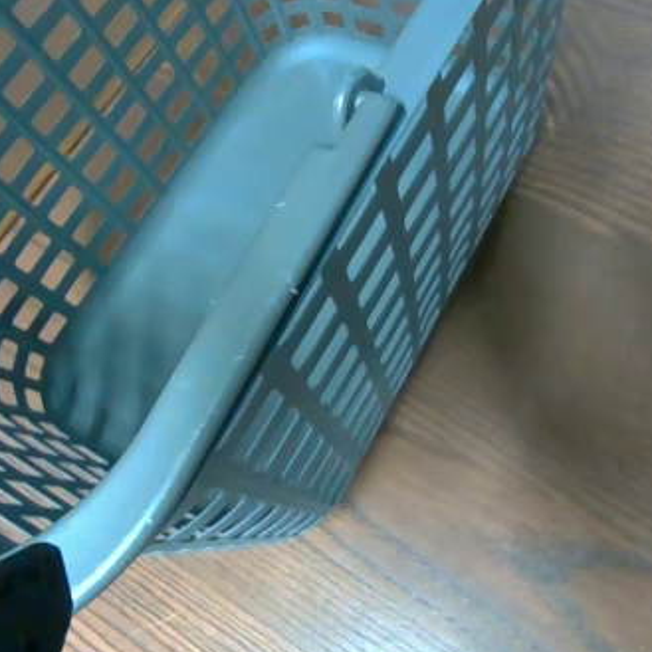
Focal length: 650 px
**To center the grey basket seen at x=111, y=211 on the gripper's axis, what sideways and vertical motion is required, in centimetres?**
left: 17.8 centimetres, then down: 3.4 centimetres

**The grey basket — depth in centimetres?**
44.3 centimetres

